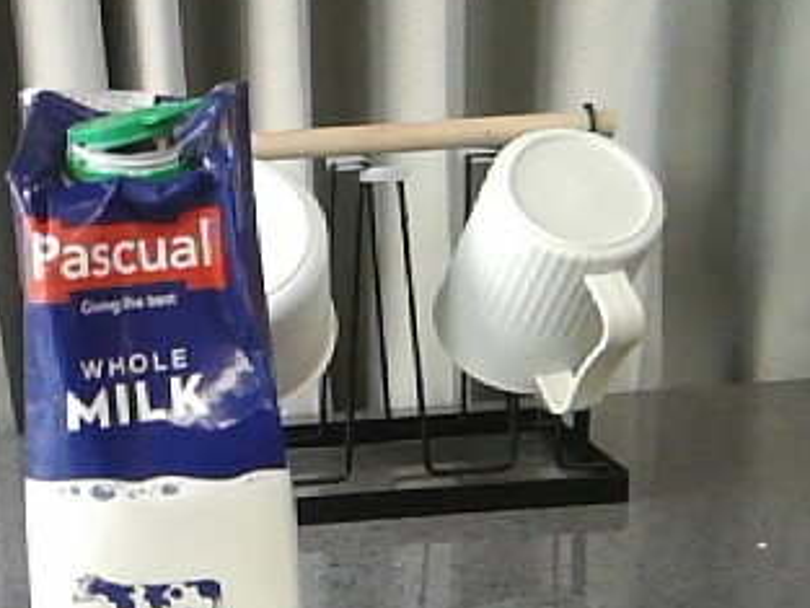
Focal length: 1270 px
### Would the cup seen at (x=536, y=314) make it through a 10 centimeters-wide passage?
Yes

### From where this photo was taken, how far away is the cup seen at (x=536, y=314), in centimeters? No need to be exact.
55 centimeters

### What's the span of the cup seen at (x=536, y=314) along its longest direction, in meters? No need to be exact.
0.12 meters

